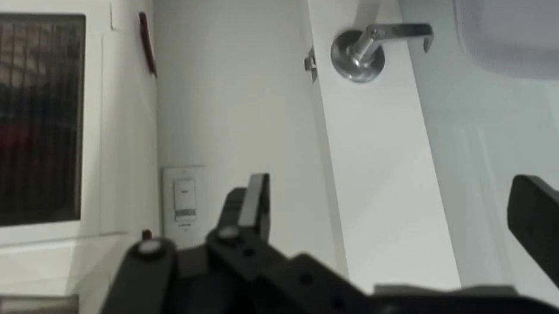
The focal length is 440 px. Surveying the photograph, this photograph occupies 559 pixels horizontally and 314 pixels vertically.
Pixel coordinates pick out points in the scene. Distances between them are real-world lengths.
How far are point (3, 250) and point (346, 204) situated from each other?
376 mm

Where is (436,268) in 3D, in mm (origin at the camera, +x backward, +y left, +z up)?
(-567, -207, -147)

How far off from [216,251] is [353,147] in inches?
19.97

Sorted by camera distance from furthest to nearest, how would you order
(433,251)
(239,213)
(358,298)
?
(433,251) → (239,213) → (358,298)

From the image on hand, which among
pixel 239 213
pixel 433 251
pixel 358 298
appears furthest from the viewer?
pixel 433 251

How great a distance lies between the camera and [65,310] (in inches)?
14.55

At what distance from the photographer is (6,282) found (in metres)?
0.367

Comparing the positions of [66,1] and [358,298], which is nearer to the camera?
[358,298]

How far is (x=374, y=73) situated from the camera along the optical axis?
63.5cm

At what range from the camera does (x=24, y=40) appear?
0.464 m

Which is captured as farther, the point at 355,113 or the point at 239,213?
the point at 355,113

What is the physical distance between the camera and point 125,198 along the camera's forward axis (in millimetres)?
406

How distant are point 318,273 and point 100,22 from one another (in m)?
0.467

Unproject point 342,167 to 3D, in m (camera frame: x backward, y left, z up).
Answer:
(-0.594, -0.086, -0.014)

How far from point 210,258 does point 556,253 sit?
10.3 cm

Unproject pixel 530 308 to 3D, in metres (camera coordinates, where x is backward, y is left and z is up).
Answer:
(-0.091, -0.054, -0.032)

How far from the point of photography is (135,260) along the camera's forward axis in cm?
10.6

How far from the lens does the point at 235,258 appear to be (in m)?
0.108

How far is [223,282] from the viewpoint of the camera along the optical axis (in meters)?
0.114

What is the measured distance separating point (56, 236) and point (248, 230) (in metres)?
0.320

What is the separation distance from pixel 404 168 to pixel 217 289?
523 mm

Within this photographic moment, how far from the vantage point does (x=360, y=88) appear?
631 mm

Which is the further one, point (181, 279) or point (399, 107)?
point (399, 107)
